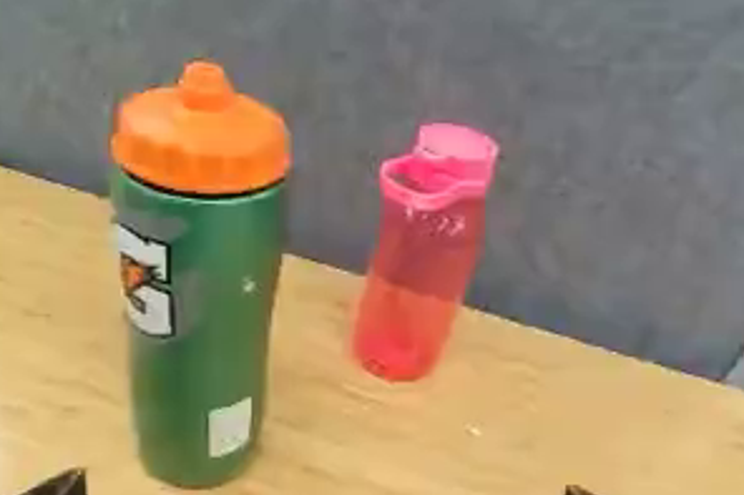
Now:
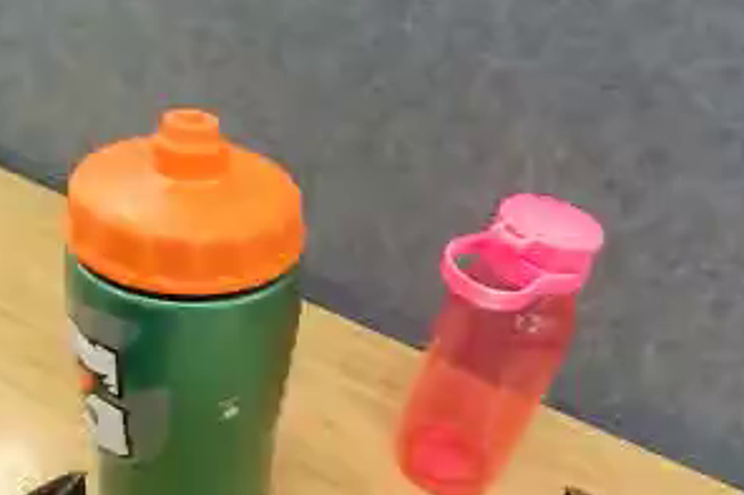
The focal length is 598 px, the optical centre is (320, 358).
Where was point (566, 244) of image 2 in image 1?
[473, 157]
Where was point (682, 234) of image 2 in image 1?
[560, 151]
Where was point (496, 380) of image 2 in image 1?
[427, 279]
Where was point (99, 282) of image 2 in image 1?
[150, 191]
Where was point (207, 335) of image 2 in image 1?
[234, 225]
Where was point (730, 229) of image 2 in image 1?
[595, 143]
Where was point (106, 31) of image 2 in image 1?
[45, 9]
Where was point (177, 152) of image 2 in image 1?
[197, 92]
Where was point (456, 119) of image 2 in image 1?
[372, 69]
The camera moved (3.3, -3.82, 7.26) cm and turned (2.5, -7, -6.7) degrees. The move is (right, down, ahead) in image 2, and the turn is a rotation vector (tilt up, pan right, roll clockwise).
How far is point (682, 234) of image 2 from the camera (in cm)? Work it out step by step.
In image 1: (560, 151)
Lens distortion: small
With the camera's turn undone = (560, 151) rotated by (-2.5, 7, 6.7) degrees = (668, 203)
Shift in y = 203 - 234 = -31 px
Pixels from centre = 203 - 358 = -155 px
Depth = (focal length * move down - pixels from centre * move ahead) / shift = (598 * (-3.82) - (-155) * 7.26) / (-31) = (-2284.36 - (-1125.3)) / (-31) = -1159.06 / (-31) = 37.4 cm
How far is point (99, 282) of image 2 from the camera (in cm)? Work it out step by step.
In image 1: (150, 191)
Lens distortion: small
With the camera's turn undone = (150, 191) rotated by (-2.5, 7, 6.7) degrees = (246, 209)
Shift in x = 246 - 99 = 147 px
Pixels from centre = 246 - 320 = -74 px
Depth = (focal length * move right - pixels from centre * move ahead) / shift = (598 * 3.3 - (-74) * 7.26) / 147 = (1973.4 - (-537.24)) / 147 = 2510.64 / 147 = 17.1 cm
